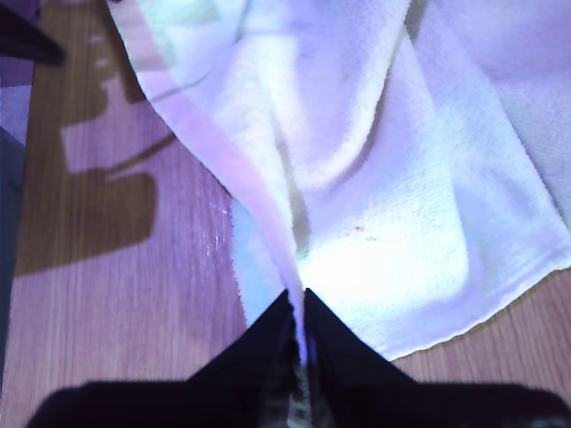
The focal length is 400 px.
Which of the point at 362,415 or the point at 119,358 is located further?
the point at 119,358

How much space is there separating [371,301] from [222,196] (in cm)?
7.7

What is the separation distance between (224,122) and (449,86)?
0.300ft

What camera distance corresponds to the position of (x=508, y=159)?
155mm

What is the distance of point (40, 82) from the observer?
0.634 ft

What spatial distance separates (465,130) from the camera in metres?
0.160

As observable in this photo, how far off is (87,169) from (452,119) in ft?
0.518

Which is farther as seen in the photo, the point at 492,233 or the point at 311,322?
the point at 492,233

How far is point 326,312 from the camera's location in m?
0.111

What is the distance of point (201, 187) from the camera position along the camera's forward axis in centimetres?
17.8

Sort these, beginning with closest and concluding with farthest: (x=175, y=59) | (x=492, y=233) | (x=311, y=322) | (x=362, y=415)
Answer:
1. (x=362, y=415)
2. (x=311, y=322)
3. (x=492, y=233)
4. (x=175, y=59)

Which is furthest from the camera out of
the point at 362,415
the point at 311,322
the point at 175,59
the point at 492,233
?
the point at 175,59

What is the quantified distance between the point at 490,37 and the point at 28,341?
0.753ft

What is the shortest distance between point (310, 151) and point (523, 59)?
93mm

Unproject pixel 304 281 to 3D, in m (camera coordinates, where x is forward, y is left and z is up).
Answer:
(0.152, -0.005, -0.025)

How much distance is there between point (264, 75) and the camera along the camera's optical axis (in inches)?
6.62

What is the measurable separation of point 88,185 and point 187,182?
0.144ft

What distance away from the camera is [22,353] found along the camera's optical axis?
0.163 m

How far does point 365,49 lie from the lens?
0.513 ft

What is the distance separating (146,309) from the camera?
166mm

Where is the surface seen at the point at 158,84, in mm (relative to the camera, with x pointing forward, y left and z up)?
(179, 59, 58)

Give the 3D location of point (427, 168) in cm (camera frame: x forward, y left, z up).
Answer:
(15.2, -5.1, 1.8)

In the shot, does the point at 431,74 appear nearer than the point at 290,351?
No
